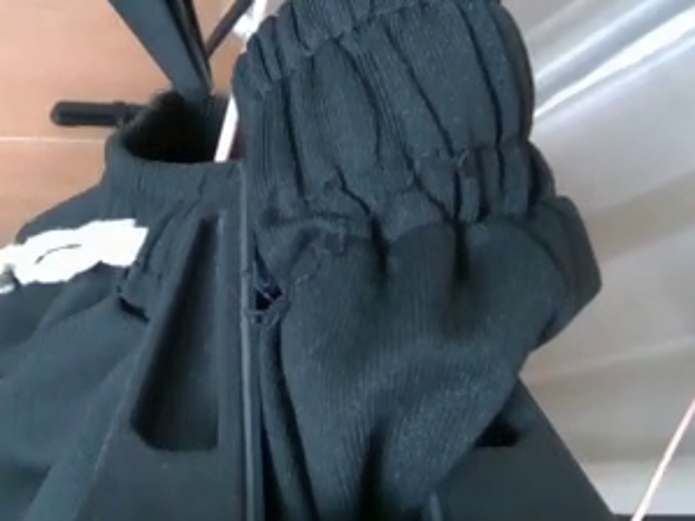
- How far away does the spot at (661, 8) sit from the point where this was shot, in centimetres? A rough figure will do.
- 58 cm
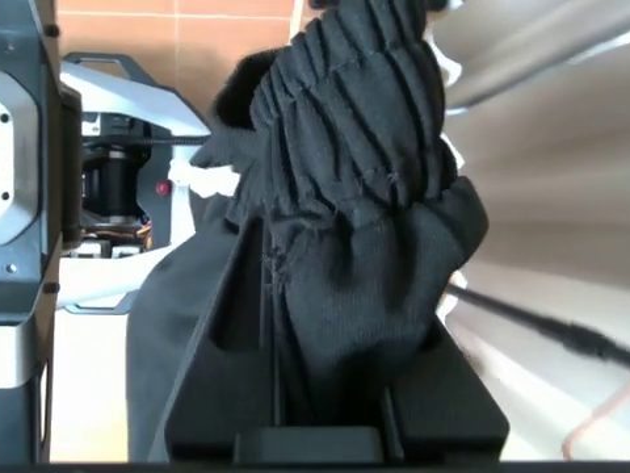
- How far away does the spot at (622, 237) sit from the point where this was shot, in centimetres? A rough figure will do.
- 77 cm
